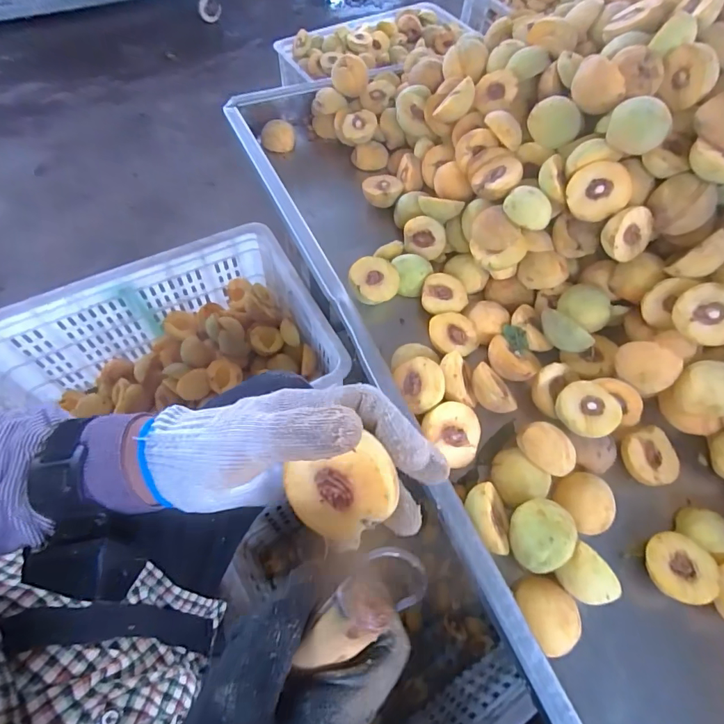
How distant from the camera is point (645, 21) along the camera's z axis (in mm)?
498

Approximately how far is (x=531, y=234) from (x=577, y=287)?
0.083 m

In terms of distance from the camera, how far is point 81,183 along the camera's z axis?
120.1 centimetres

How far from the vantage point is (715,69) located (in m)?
0.437

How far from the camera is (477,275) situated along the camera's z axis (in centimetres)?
57.1

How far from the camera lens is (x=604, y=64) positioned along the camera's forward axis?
47.9 cm

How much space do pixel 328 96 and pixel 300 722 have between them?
2.516ft

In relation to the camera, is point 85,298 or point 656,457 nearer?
point 656,457

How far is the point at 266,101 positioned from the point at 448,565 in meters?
0.818

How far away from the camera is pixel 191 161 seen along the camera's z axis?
4.076 feet

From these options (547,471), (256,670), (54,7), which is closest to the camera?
(256,670)

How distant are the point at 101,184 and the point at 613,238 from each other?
1.265 meters

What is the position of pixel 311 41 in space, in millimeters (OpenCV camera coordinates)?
(-125, -791, 1071)

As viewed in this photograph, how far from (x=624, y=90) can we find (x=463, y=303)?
282mm

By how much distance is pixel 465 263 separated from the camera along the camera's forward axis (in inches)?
22.49

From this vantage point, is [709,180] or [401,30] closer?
[709,180]

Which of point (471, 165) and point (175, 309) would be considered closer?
point (471, 165)

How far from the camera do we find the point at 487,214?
0.522 metres

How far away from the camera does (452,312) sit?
53.6 centimetres

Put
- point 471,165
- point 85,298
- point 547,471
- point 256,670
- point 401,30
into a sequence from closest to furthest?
1. point 256,670
2. point 547,471
3. point 471,165
4. point 85,298
5. point 401,30

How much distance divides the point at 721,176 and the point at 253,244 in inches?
26.30

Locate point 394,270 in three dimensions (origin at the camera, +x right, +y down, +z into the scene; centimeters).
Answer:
(4.0, -11.6, 55.8)

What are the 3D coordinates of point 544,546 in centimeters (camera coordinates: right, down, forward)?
(15.5, 15.6, 38.6)
